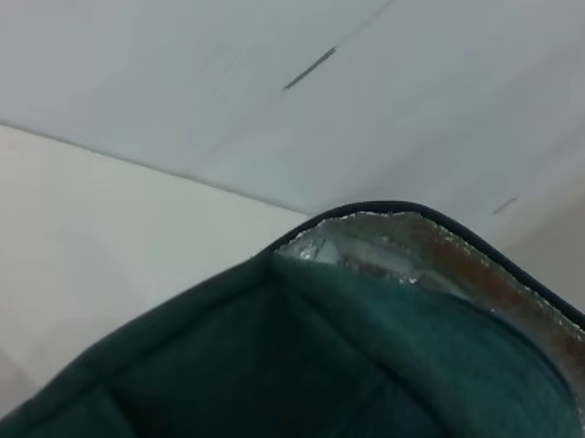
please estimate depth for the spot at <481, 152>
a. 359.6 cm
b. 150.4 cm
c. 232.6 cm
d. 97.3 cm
d
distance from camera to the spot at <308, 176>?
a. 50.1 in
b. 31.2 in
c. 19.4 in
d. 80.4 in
b
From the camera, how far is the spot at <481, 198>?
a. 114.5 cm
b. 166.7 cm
a
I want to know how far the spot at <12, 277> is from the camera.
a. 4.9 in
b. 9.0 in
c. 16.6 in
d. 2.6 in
c
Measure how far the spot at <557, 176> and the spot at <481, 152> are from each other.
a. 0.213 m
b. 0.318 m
b
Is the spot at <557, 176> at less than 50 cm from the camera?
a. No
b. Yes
a
